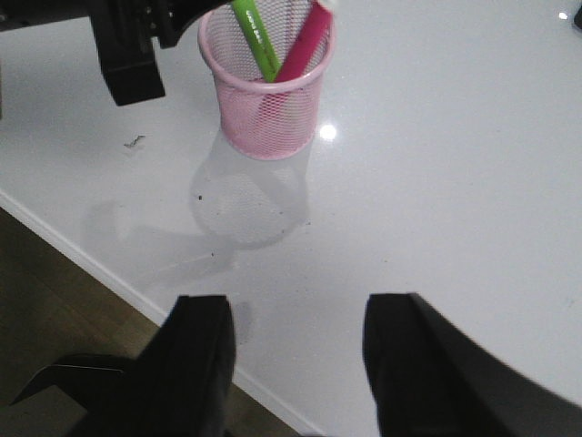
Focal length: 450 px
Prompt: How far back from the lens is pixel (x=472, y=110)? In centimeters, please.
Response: 39.1 centimeters

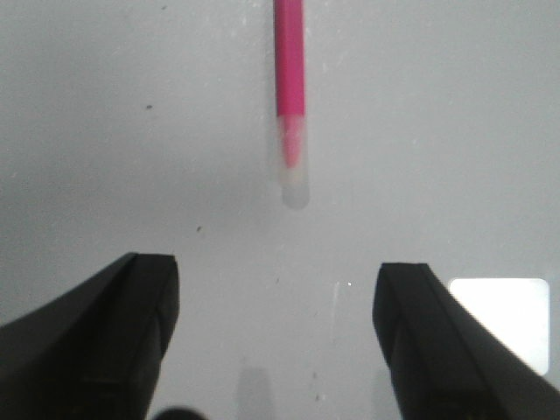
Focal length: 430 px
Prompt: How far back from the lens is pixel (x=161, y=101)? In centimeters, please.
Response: 23.9 centimeters

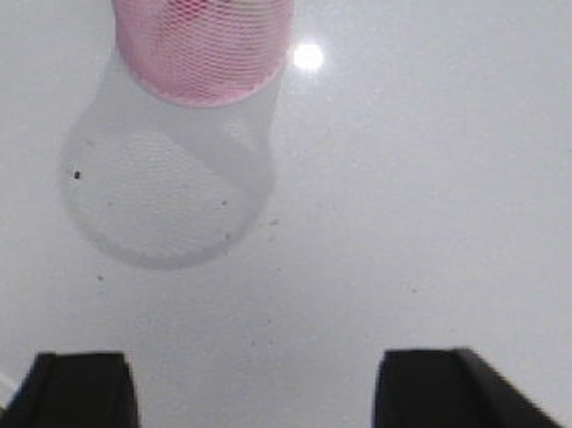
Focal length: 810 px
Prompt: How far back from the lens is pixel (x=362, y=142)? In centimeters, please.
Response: 36.5 centimeters

